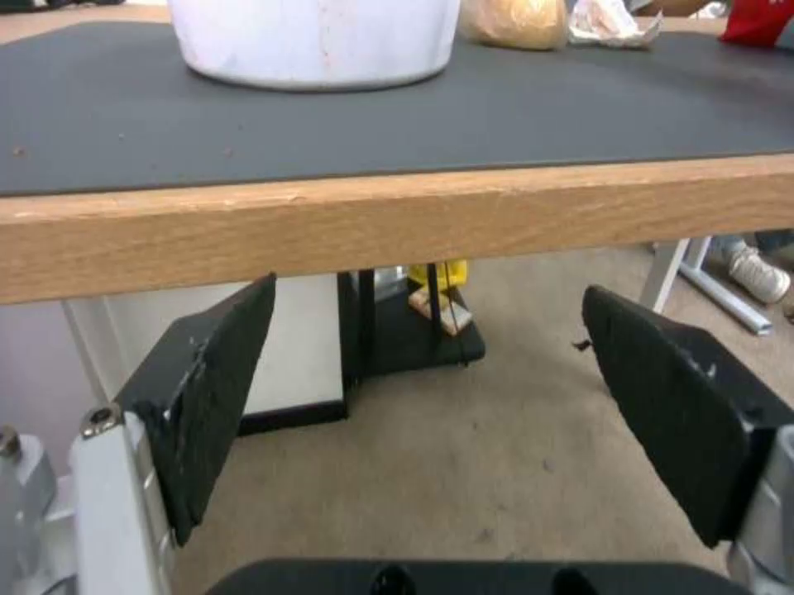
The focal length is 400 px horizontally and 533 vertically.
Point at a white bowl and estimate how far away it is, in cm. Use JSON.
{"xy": [279, 44], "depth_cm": 20.7}
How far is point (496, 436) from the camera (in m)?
1.057
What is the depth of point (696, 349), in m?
0.087
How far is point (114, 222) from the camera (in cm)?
12.4
